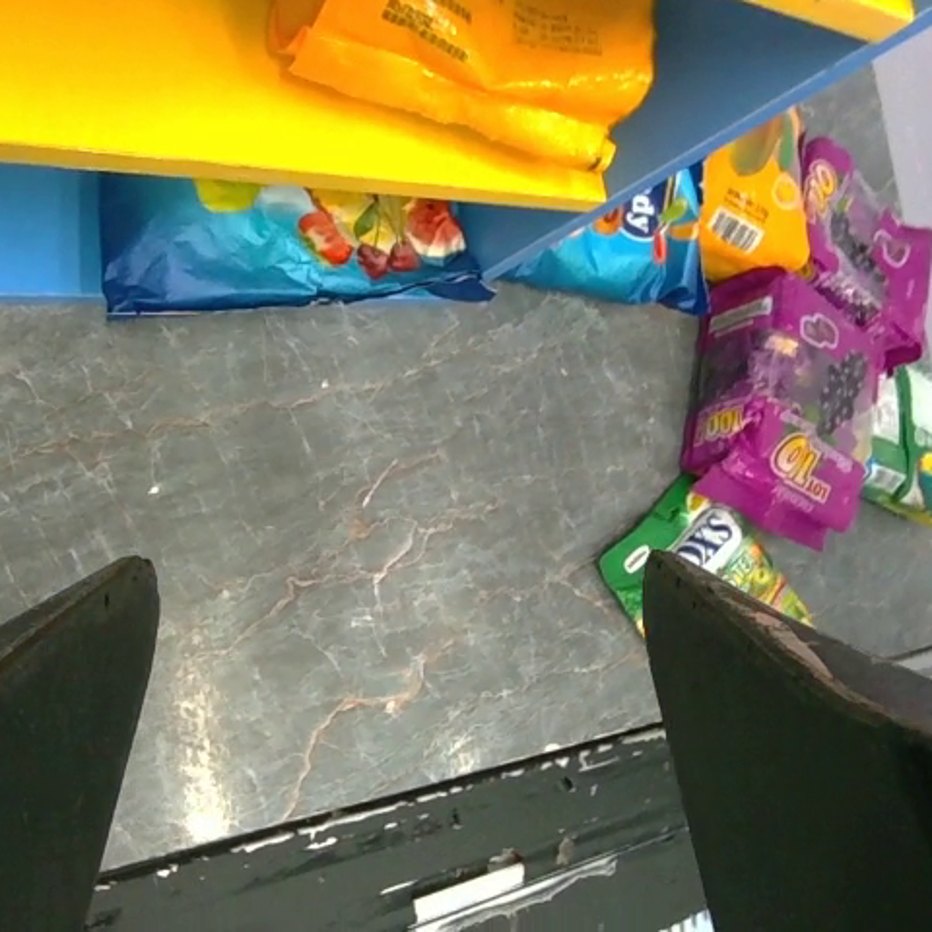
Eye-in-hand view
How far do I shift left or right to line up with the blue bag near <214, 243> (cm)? left by 8.3 centimeters
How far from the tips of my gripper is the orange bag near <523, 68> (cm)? 20.9 centimeters
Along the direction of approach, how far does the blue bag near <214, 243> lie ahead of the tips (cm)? 23.5 centimeters
